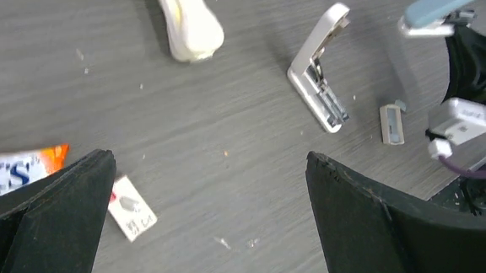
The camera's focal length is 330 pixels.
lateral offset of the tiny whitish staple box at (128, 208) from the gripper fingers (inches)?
left 3.1 in
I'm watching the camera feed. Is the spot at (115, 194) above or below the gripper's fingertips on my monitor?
below
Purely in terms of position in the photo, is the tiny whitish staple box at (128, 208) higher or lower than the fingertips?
lower
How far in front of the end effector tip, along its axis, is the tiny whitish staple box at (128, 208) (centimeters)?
5.1 cm
